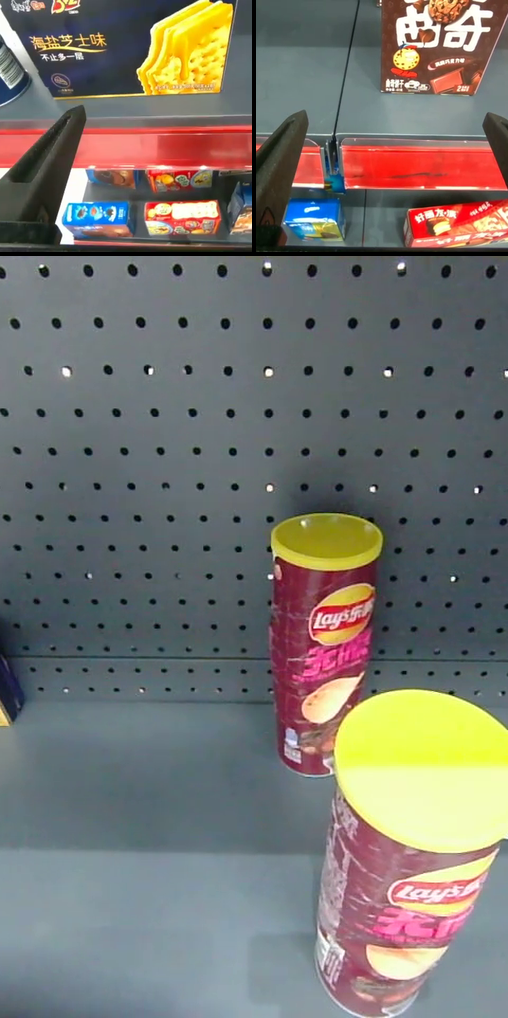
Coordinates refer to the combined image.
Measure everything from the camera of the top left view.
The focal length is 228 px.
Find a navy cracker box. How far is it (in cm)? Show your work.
Pixel: (142, 49)
Edges: (25, 49), (228, 49)
Size in the image = 228 - 25 = 203 px
Actual size: about 16.7 cm
Depth = focal length * actual size / size in the image = 228 * 16.7 / 203 = 18.8 cm
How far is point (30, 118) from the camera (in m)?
0.212
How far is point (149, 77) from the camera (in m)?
0.199
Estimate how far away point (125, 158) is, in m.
0.218
